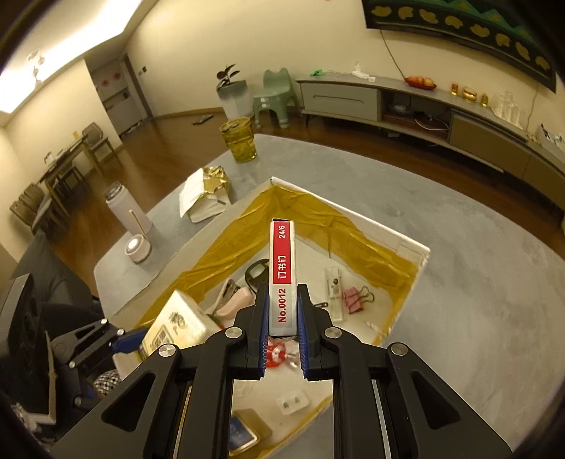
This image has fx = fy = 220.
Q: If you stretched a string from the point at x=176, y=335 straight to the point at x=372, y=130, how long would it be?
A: 1.723 metres
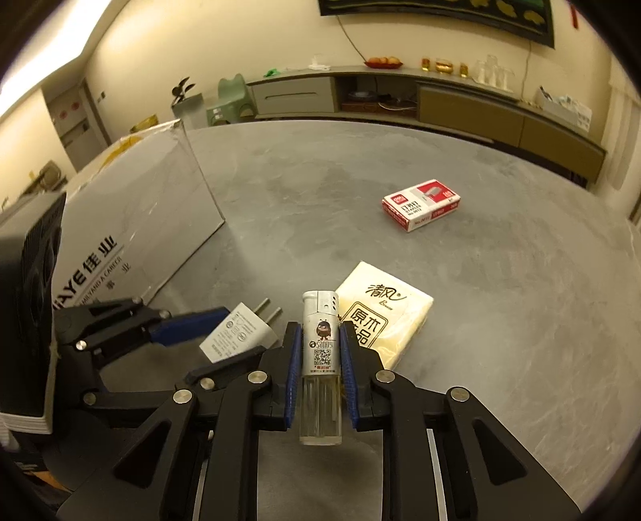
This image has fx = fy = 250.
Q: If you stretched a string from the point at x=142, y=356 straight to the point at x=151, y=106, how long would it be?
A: 3.402 metres
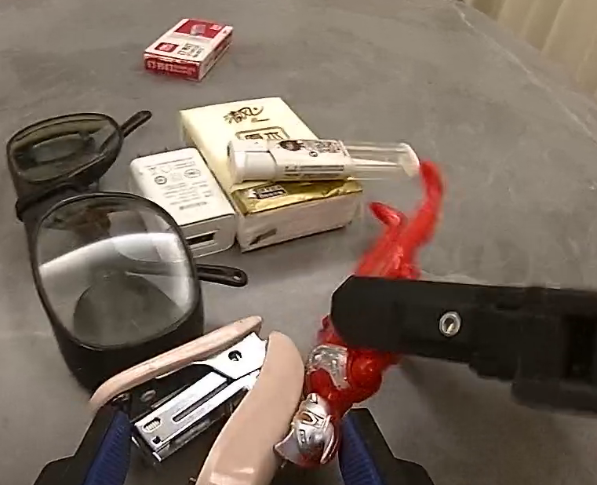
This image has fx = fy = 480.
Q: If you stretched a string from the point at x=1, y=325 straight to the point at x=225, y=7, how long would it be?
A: 0.330 metres
